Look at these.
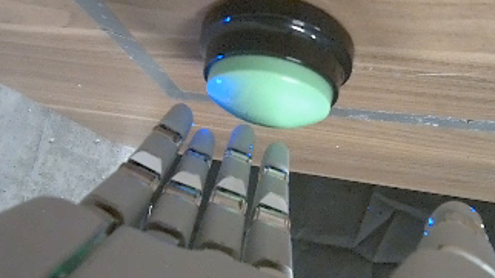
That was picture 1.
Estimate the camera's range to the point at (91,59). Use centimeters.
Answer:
26.7 centimetres, roughly.
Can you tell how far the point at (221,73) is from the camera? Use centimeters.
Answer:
Looks like 16.9 centimetres.
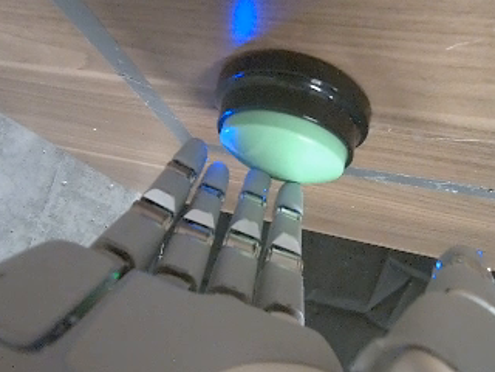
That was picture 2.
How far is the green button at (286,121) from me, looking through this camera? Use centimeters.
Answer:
Maybe 14.7 centimetres.
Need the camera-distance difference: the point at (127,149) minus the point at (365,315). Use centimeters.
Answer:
Depth difference is -10.2 centimetres.
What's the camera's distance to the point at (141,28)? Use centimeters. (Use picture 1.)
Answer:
20.6 centimetres from the camera.
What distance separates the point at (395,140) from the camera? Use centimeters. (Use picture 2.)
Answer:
Estimated at 19.9 centimetres.
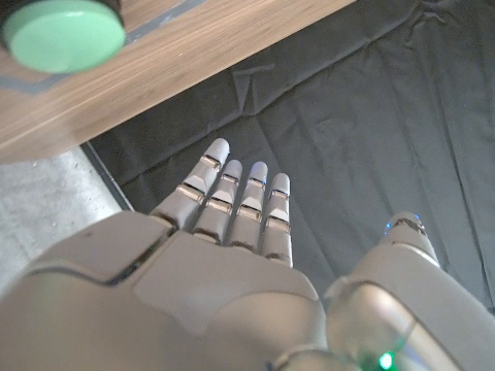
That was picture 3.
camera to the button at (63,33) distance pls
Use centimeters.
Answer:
15.2 centimetres, roughly.
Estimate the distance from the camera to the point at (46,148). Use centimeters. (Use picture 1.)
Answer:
Roughly 45.6 centimetres.
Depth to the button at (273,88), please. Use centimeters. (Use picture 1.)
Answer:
Depth: 16.6 centimetres.
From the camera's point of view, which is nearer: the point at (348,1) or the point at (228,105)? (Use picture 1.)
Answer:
The point at (348,1) is closest.
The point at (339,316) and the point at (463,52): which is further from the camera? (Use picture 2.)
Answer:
The more distant is the point at (339,316).
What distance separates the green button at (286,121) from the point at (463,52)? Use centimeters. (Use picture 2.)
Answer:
About 6.9 centimetres apart.
